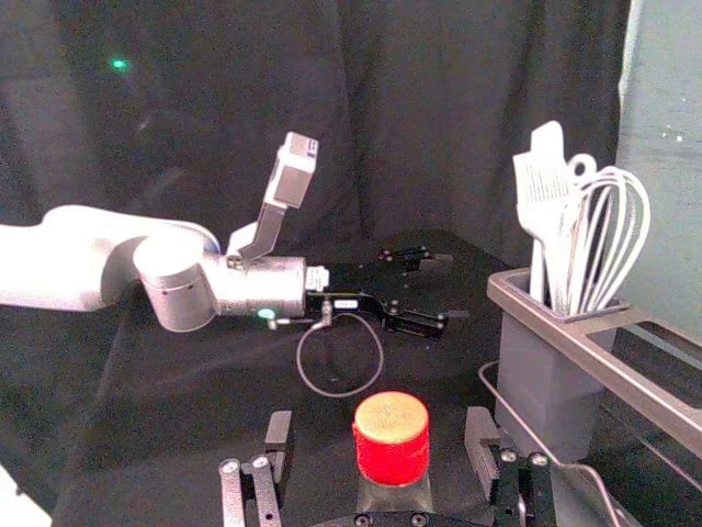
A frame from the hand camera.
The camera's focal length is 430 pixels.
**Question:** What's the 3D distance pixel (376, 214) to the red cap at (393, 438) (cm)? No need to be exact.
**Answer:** 72 cm.

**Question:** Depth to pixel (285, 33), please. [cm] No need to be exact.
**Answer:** 68 cm.

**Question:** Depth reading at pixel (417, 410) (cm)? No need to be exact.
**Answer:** 17 cm.

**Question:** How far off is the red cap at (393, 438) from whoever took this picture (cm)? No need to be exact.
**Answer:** 16 cm.

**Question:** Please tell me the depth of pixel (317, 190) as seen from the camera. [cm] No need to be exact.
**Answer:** 80 cm.

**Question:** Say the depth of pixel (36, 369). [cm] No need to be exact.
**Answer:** 81 cm.

